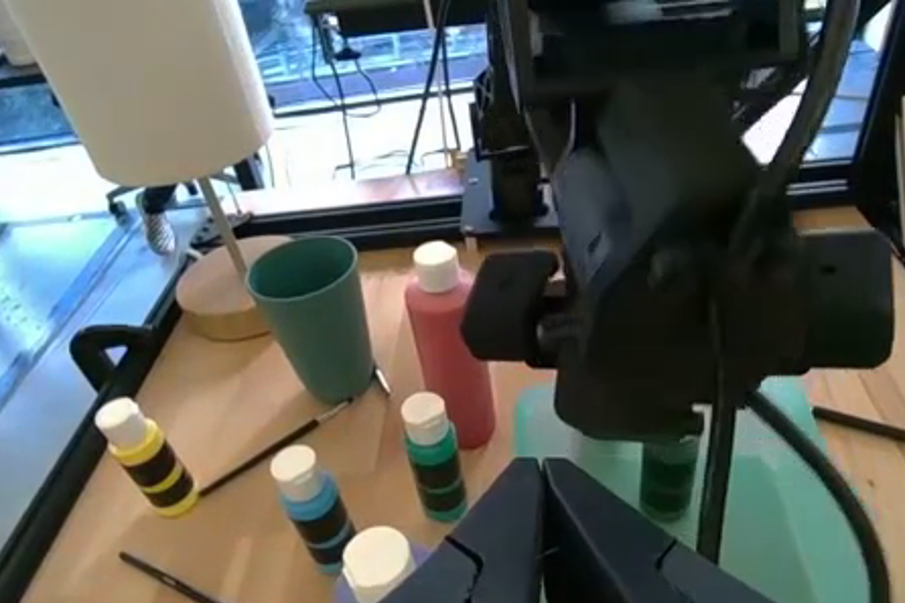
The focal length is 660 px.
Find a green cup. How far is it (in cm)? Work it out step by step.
Location: (303, 277)
Endpoints: (298, 240), (322, 401)
Apparent size = √((322 - 298)² + (401 - 240)²) = 163 px
Physical size ≈ 13.2 cm
Depth = focal length × physical size / apparent size = 660 × 13.2 / 163 = 53.4 cm
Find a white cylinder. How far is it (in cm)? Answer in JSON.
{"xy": [147, 59], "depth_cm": 47.1}
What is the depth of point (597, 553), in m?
0.072
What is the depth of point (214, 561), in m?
0.459
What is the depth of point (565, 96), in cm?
18.6
